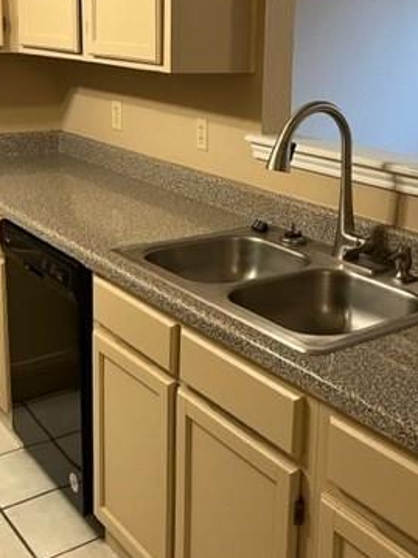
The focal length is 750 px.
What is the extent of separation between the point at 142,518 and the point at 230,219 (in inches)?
36.0

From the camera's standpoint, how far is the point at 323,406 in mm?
1359

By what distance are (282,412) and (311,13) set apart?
123 inches

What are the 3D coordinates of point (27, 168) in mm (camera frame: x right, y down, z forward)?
(-749, -457, 3134)

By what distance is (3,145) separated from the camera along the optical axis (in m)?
3.35

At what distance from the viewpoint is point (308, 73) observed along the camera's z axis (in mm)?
4103

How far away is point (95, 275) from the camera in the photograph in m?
2.03

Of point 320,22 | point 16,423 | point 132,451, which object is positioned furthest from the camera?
point 320,22

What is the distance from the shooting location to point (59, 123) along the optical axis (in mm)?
3499

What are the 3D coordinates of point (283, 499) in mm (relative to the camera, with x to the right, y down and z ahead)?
(143, 416, 1475)

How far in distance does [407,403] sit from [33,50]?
2283mm

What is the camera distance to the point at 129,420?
78.1 inches

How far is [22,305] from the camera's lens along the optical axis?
2.51 meters

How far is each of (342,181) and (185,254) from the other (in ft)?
1.64

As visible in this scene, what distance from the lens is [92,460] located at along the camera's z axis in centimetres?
224

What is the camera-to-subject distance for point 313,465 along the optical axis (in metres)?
1.41

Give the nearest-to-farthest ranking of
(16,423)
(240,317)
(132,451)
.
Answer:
(240,317), (132,451), (16,423)

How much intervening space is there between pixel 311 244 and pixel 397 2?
2843mm

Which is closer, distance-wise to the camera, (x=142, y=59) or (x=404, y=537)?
(x=404, y=537)

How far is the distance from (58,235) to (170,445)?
2.30 ft

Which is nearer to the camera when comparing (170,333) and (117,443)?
(170,333)

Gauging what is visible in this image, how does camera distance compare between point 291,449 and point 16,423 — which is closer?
point 291,449

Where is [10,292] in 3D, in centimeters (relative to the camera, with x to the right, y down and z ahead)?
(-66, 4, 257)
